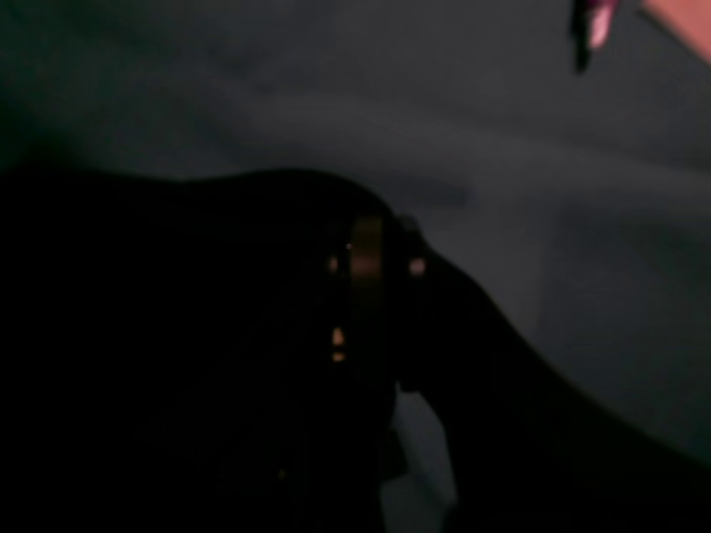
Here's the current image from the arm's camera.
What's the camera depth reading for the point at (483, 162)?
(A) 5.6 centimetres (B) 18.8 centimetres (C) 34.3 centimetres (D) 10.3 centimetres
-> (B)
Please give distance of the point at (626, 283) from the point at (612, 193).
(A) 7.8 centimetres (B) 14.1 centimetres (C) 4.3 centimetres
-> (C)
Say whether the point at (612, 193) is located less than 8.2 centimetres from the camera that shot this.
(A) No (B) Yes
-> (A)
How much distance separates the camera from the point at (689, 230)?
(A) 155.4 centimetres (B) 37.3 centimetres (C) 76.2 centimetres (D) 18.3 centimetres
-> (D)
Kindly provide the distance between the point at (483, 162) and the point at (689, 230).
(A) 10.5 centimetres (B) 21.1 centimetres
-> (A)
